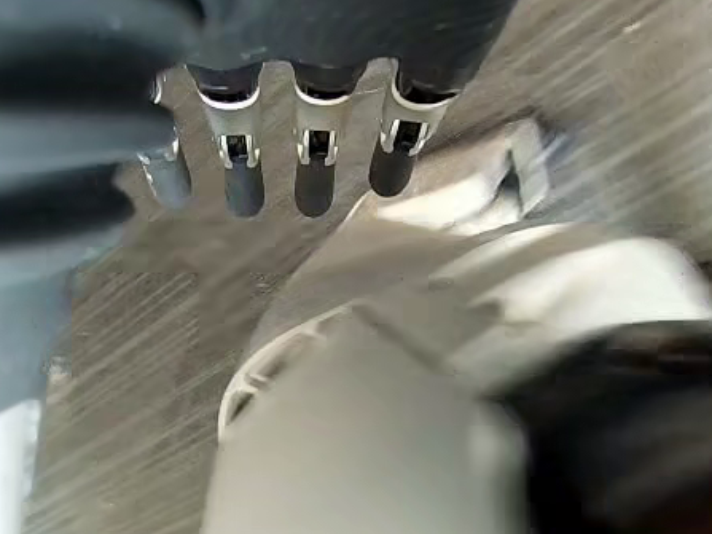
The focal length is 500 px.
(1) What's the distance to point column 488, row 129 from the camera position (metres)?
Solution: Estimated at 0.585 metres.
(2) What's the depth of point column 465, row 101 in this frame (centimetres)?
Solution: Around 58.2 centimetres.
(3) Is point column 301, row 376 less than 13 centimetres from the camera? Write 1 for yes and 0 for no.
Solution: 0
